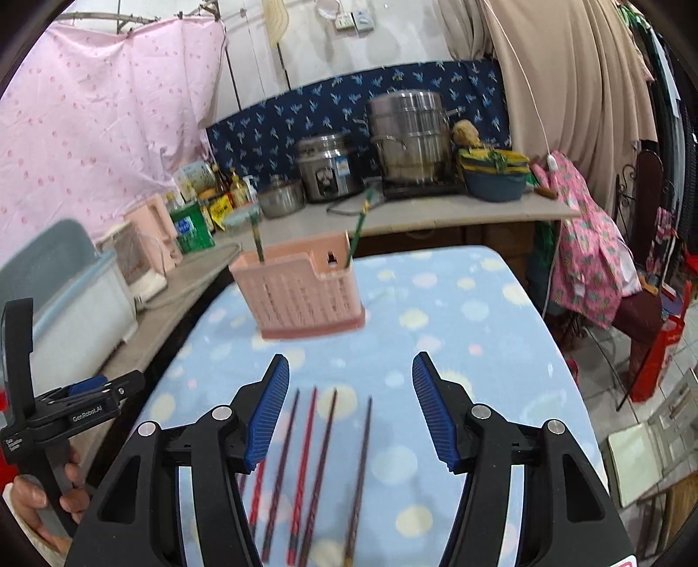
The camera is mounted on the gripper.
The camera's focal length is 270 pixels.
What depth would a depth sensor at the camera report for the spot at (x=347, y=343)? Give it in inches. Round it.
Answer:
16 in or so.
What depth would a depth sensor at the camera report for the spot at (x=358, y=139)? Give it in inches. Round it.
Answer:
42 in or so.
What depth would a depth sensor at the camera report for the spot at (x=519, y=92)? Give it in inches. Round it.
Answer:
28 in or so.
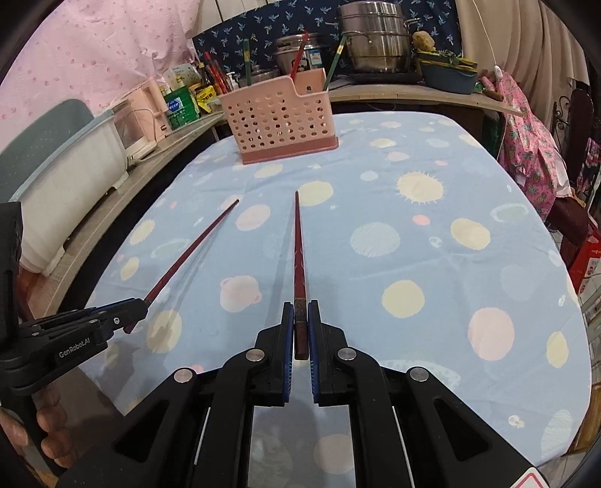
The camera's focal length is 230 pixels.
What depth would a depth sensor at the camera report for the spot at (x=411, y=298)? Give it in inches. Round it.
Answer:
7 in or so.
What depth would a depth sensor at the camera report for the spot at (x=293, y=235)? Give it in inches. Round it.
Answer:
10 in or so.
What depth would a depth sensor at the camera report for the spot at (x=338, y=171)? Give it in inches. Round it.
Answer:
13 in or so.
